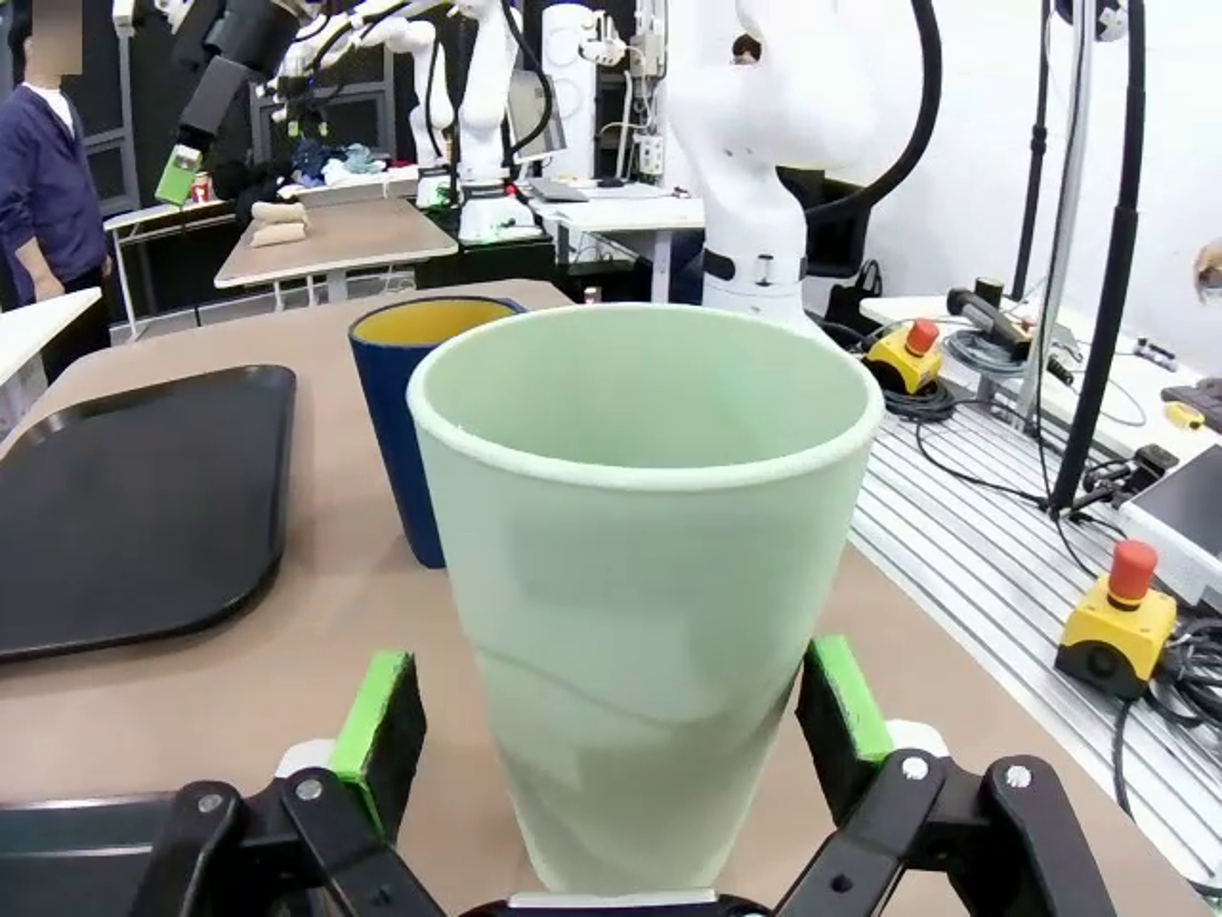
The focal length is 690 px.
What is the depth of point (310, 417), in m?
0.483
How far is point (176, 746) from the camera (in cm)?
22.1
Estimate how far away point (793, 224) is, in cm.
69.5
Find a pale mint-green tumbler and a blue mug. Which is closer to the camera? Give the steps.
Pale mint-green tumbler: at (673, 644), depth: about 10.1 cm
Blue mug: at (396, 352), depth: about 26.6 cm
Compare the depths: 10.1 < 26.6
Closer: pale mint-green tumbler
